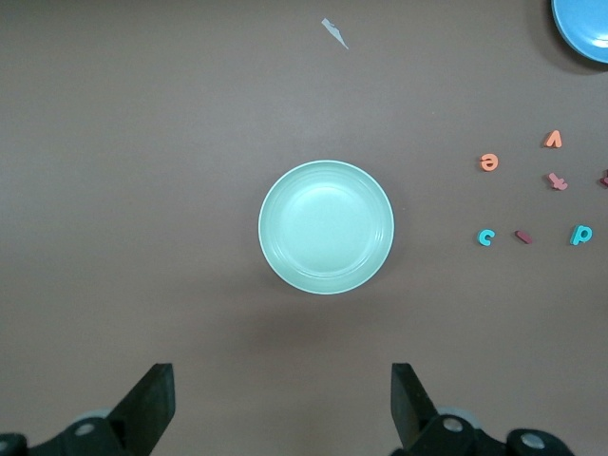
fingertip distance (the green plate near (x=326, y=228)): 0.401 metres
